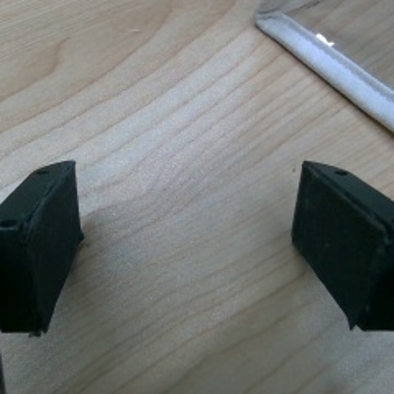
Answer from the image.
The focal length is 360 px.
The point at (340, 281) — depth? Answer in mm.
80 millimetres
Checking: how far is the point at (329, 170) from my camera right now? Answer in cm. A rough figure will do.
9 centimetres
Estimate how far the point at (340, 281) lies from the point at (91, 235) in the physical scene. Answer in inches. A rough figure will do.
3 inches
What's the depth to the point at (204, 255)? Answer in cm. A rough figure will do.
11 centimetres
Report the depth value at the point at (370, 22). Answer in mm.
157 millimetres
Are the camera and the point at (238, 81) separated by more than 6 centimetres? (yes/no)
yes
